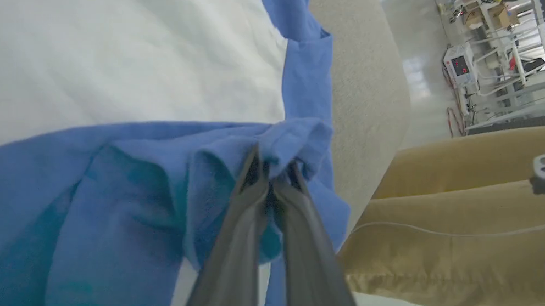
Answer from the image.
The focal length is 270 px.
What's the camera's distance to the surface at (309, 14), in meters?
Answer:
0.212m
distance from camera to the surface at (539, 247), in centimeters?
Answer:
37.0cm
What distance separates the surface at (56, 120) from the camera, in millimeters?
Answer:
89mm
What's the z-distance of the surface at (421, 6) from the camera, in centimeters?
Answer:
193.9cm
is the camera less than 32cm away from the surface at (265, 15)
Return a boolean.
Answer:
True
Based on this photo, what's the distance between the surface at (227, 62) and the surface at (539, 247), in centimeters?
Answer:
48.4cm
